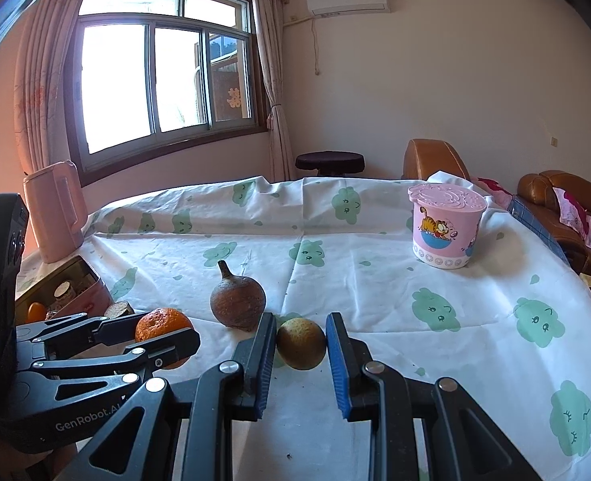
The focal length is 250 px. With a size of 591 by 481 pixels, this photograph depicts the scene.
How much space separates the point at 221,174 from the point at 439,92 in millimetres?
2068

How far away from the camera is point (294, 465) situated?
0.10 m

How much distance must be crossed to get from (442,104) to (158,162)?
2340 millimetres

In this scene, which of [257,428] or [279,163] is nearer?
[257,428]

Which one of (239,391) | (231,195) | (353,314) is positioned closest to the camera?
(239,391)

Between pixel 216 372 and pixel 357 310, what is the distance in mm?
172

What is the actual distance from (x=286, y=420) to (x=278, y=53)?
2626 millimetres

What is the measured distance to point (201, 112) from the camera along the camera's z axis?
5.453ft

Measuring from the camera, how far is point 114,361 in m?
0.08

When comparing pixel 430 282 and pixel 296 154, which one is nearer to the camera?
pixel 430 282

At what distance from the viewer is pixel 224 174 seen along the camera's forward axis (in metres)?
1.87

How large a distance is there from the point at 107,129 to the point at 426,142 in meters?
1.84

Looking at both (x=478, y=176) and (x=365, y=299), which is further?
(x=478, y=176)

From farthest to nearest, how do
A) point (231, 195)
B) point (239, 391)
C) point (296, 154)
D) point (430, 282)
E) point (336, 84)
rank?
1. point (296, 154)
2. point (336, 84)
3. point (231, 195)
4. point (430, 282)
5. point (239, 391)

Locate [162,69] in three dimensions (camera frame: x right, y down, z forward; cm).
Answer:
(-91.5, -120.5, 121.7)

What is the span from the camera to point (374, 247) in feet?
1.04

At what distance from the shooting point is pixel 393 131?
80.27 inches

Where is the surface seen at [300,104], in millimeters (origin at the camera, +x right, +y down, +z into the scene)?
(48, -1414, 2276)

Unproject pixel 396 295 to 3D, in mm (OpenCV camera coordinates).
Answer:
(103, 55, 231)

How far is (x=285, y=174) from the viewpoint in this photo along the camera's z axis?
7.795 feet

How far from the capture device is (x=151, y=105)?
3.965 feet

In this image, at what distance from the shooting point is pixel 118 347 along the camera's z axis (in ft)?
0.54

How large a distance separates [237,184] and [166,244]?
0.16 m
